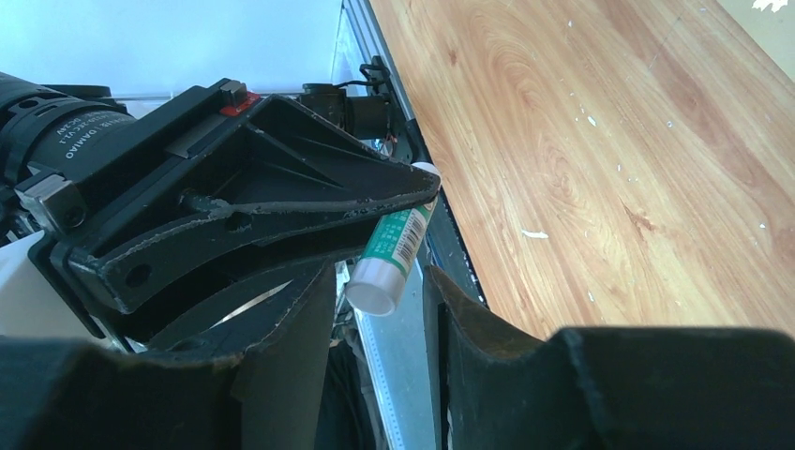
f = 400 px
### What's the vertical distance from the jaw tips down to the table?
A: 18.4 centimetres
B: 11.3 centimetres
A

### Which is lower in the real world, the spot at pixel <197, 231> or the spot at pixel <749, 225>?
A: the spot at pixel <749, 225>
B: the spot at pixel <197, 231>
A

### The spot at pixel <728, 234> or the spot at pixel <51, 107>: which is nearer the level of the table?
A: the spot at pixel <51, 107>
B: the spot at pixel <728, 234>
B

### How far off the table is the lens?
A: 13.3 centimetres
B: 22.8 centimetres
B

